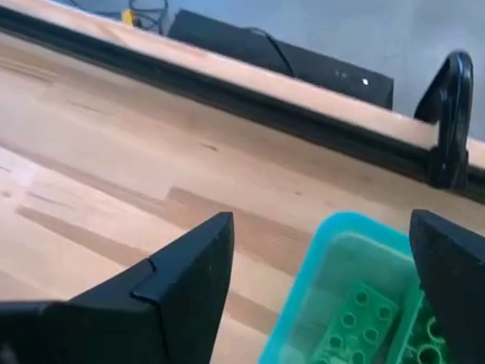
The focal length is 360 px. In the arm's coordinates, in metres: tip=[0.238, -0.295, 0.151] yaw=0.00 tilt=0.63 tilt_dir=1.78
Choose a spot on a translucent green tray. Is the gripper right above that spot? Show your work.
Translucent green tray: at (343, 244)
Going straight down, the gripper lands at: (339, 243)
Gap right in the image ≈ 0.003 m
Gap up in the image ≈ 0.000 m
Image right, in the arm's axes = (cos(yaw), sin(yaw)) = (cos(0.00), sin(0.00)) = (1.000, 0.000)
Image up, in the arm's axes = (-sin(yaw), cos(yaw)) = (0.000, 1.000)
Move = gap right × image right + gap up × image up = 0.003 × (1.000, 0.000) + 0.000 × (0.000, 1.000) = (0.003, 0.000) m
Goal = tip + move = (0.238, -0.295) + (0.003, 0.000) = (0.241, -0.295) m
Length of the move = √(0.003² + 0.000²) = 0.003 m
Lined up (within 0.02 m)? 0.003 < 0.02, so yes
